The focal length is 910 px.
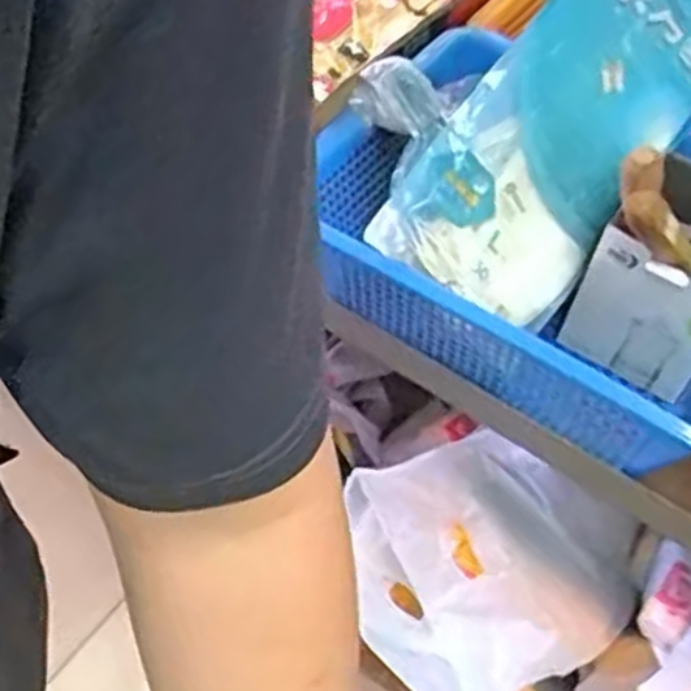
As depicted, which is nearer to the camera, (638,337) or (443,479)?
(638,337)

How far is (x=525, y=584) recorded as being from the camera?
0.96m

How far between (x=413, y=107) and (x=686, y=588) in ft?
1.96

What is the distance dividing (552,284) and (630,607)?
0.50 m

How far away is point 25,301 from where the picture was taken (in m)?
0.21

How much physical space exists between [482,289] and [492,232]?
4.1 cm

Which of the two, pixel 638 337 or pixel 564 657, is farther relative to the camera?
pixel 564 657

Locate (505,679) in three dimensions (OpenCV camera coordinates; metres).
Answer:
(0.169, 0.359, 0.970)

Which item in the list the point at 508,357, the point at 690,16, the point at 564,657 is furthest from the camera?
the point at 564,657

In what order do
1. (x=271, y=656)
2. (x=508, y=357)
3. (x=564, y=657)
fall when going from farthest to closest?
(x=564, y=657)
(x=508, y=357)
(x=271, y=656)

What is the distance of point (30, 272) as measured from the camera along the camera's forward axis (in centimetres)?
20.1

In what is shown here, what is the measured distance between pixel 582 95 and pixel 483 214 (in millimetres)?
124

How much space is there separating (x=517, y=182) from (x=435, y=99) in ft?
0.32

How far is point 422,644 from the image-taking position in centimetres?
101.2

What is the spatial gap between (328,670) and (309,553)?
51mm

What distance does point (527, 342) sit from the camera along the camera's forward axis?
600 mm

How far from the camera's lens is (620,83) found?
2.306 feet

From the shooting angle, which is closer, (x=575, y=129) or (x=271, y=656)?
(x=271, y=656)

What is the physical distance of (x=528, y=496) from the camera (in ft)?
3.33

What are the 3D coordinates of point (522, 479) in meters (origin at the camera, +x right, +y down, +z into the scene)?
(0.194, 0.151, 1.022)

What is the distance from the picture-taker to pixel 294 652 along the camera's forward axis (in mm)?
324

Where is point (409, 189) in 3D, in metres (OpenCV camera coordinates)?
(0.045, -0.113, 0.676)

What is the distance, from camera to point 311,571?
1.061 ft
